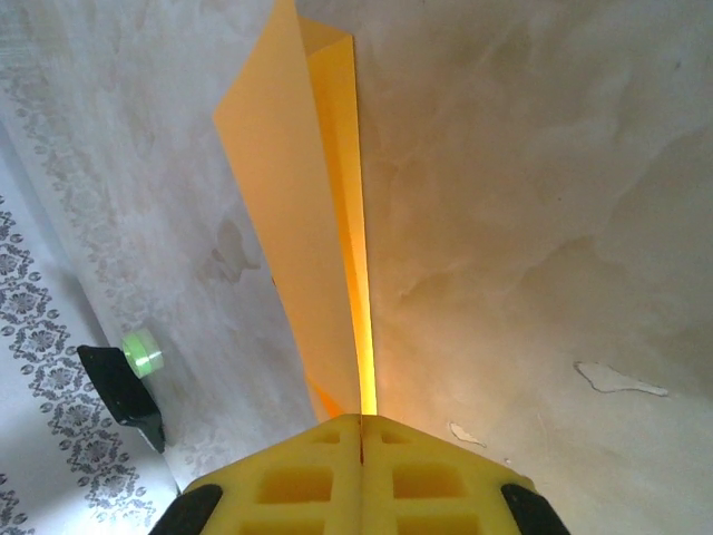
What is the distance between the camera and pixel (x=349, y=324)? approximately 0.142 m
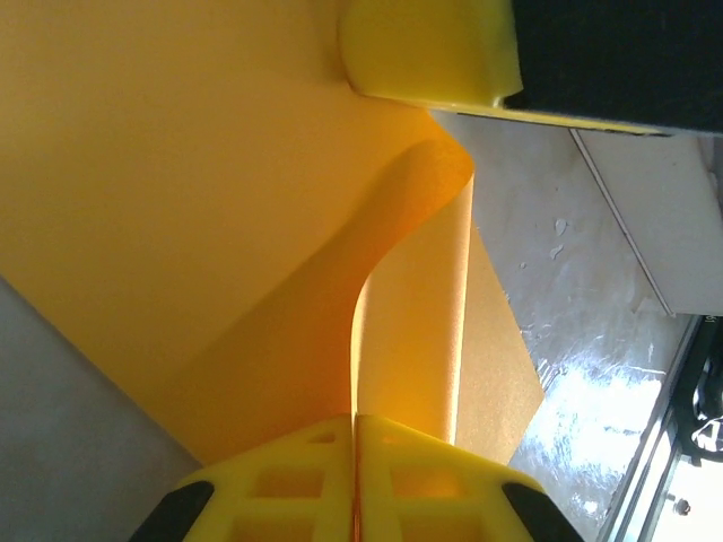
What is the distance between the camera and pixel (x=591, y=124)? approximately 0.077 m
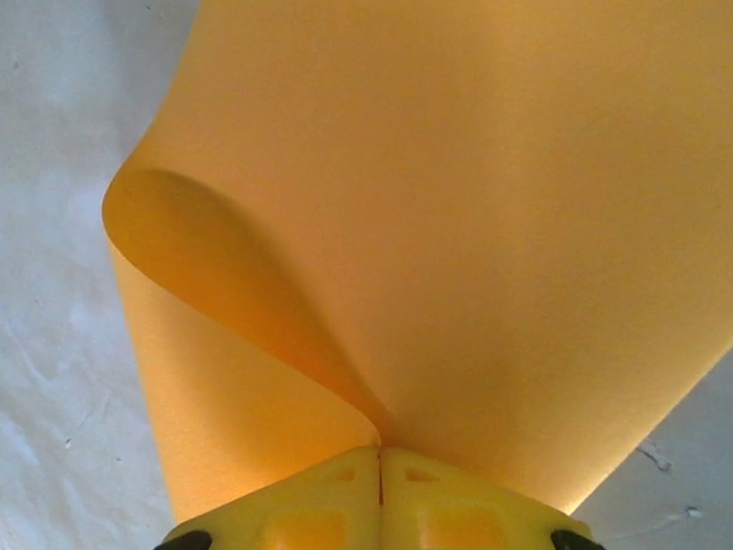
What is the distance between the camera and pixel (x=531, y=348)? approximately 0.079 m
